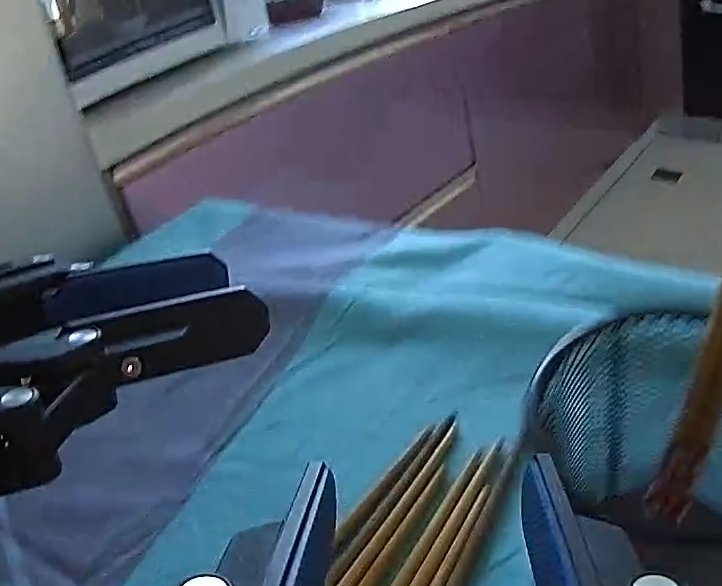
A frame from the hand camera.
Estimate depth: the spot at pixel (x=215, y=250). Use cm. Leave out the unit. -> 48.1
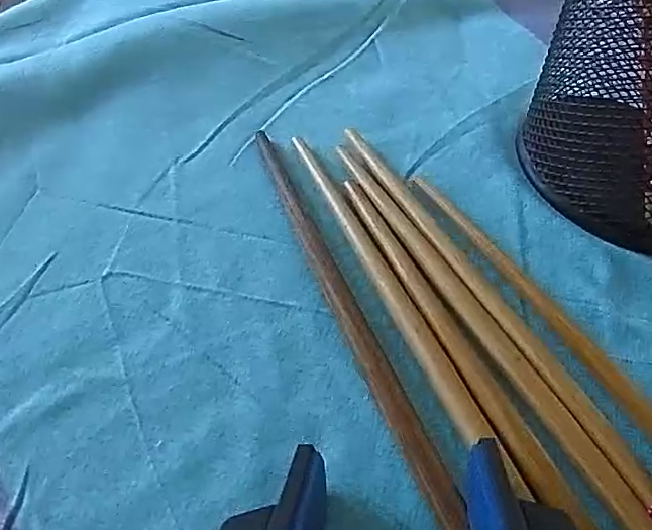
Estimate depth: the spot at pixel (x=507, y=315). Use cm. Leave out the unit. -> 14.4
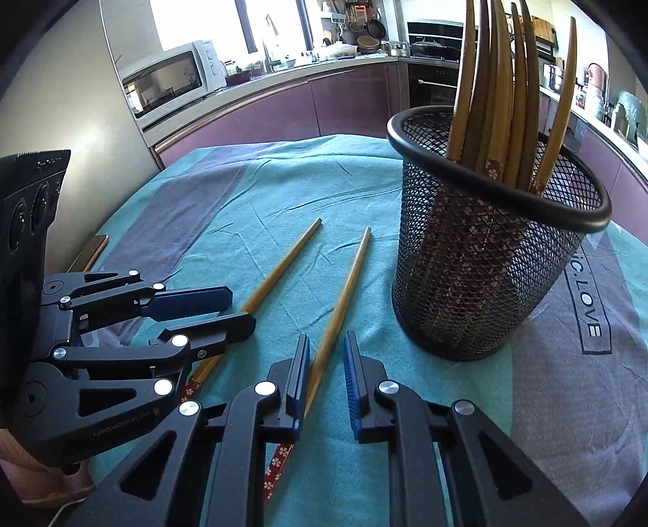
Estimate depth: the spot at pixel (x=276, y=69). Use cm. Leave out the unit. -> 105.3
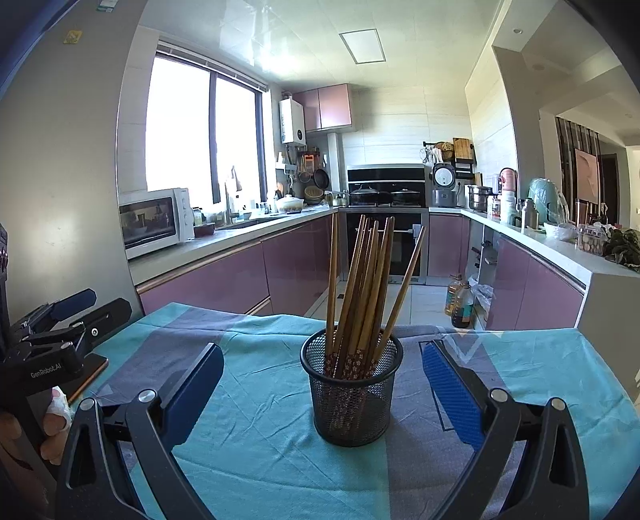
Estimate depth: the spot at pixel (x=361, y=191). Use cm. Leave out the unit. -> 236.9
